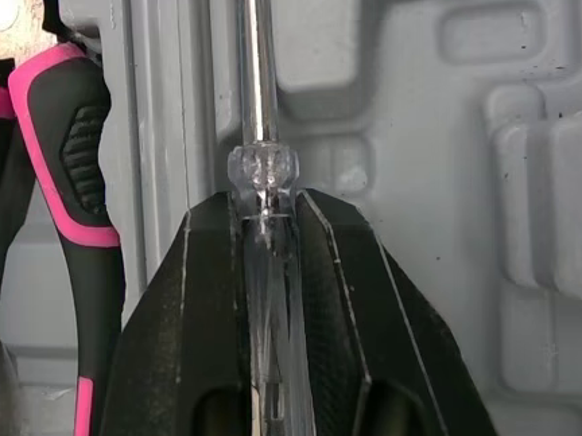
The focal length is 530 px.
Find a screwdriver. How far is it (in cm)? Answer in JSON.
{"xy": [262, 164], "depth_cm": 10.3}
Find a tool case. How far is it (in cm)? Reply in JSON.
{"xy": [480, 3], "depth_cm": 9.8}
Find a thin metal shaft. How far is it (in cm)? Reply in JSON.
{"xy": [259, 59], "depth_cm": 10.5}
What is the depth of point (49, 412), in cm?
13.7
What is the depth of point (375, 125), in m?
0.106
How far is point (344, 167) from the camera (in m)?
0.109
